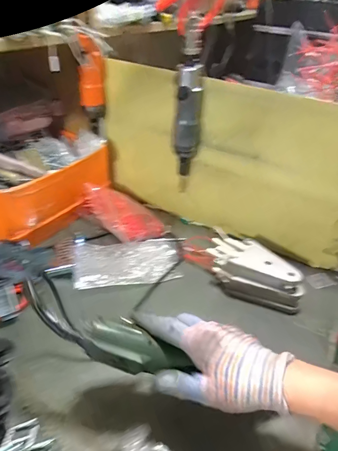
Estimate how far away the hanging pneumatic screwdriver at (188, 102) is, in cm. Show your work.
Edges: (194, 13), (182, 192)
True span parallel to the image plane ≈ 28.8 cm
Apparent span = sqrt((194 - 182)^2 + (192 - 13)^2) = 179 px
Focal length ≈ 330 px
Distance from the camera = focal length * true span / apparent span = 330 * 28.8 / 179 = 53.1 cm
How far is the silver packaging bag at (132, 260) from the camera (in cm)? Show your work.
Edges: (73, 266), (177, 260)
True span parallel to the image plane ≈ 17.2 cm
Apparent span = sqrt((177 - 73)^2 + (266 - 260)^2) = 104 px
Distance from the camera = focal length * true span / apparent span = 330 * 17.2 / 104 = 54.6 cm
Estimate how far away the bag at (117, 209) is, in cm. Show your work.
Edges: (84, 185), (161, 236)
True span parallel to the image plane ≈ 17.1 cm
Apparent span = sqrt((161 - 84)^2 + (236 - 185)^2) = 92 px
Distance from the camera = focal length * true span / apparent span = 330 * 17.1 / 92 = 61.3 cm
